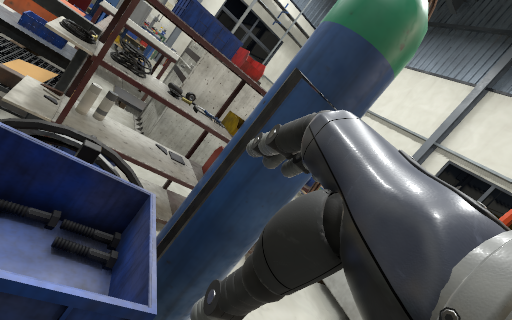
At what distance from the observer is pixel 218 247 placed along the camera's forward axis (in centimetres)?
75.7

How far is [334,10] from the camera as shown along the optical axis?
71.0 cm

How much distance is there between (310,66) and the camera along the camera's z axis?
0.689 metres

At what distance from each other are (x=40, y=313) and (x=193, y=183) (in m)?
1.724

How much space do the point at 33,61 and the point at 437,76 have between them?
927.5 centimetres

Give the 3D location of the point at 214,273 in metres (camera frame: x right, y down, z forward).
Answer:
(-0.113, 0.310, 0.790)

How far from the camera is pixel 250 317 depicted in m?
1.942

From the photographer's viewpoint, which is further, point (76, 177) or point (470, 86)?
point (470, 86)

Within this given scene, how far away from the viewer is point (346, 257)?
8.5cm

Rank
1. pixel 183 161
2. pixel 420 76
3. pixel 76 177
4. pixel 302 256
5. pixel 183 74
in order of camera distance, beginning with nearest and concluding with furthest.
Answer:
1. pixel 302 256
2. pixel 76 177
3. pixel 183 161
4. pixel 183 74
5. pixel 420 76

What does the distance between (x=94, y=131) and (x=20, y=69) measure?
129.7 cm

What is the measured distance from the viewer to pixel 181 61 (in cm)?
351.5

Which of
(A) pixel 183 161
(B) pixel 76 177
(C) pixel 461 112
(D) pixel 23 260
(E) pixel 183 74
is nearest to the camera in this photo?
(D) pixel 23 260

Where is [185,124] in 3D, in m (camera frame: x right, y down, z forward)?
(-0.790, -0.398, 3.239)

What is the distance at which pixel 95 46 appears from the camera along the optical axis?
5.129 feet

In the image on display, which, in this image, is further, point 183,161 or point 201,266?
point 183,161

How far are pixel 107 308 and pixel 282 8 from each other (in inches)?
475.32

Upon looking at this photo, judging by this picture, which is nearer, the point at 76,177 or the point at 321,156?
the point at 321,156

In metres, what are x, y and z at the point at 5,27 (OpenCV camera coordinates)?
(-2.341, -1.238, 2.702)

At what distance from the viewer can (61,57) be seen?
2957 millimetres

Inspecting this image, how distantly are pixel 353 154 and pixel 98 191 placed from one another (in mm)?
553

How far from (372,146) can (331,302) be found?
3.354m

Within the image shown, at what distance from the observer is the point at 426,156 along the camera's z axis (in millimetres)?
7511
